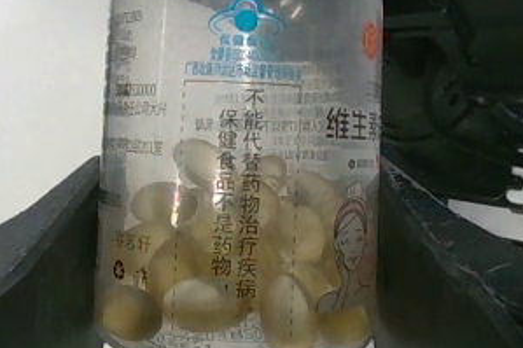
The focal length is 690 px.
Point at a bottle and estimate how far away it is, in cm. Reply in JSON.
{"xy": [242, 168], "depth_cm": 10.4}
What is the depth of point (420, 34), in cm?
22.6
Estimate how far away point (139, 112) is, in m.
0.111
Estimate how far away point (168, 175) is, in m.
0.106
